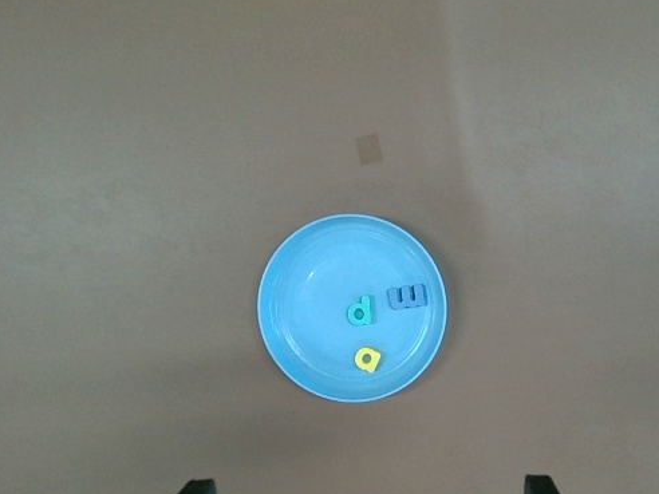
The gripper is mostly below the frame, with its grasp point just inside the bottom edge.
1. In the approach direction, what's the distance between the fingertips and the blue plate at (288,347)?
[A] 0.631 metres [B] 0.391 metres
B
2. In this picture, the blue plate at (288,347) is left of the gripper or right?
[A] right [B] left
B
